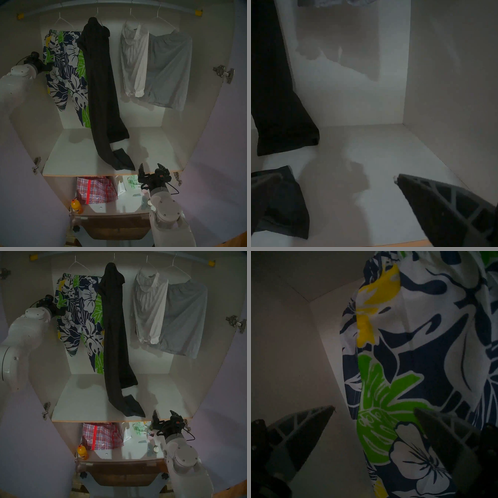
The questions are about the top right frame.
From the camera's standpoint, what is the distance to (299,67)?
1.969ft

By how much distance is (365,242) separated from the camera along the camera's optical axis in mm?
260

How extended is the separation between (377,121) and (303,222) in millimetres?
517

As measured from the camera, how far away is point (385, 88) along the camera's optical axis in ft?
2.292

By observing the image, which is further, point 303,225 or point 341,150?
point 341,150

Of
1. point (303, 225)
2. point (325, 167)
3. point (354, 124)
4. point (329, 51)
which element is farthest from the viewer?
point (354, 124)

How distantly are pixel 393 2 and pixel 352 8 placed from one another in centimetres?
14.3

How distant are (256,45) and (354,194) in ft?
1.531

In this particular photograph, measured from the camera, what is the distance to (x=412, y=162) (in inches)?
19.44

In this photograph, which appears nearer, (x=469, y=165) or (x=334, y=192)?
(x=334, y=192)

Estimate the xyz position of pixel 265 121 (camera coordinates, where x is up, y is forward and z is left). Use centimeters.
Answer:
(0.7, 51.9, 34.6)

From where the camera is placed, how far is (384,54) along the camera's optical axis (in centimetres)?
65.3

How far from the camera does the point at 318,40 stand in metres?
0.583

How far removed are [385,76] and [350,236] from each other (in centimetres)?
55.3

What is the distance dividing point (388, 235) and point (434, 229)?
0.237 meters

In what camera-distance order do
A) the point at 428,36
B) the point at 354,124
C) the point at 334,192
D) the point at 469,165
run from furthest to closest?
1. the point at 354,124
2. the point at 428,36
3. the point at 469,165
4. the point at 334,192

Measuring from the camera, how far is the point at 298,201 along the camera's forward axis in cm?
31.9

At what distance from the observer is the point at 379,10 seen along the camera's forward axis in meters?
0.594

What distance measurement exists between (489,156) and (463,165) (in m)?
0.085

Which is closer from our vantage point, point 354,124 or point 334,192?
point 334,192

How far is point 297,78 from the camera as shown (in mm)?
612

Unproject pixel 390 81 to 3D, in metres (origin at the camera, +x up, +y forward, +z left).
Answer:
(0.160, 0.693, -0.062)

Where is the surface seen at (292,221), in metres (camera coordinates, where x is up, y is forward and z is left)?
(-0.167, 0.271, 0.134)
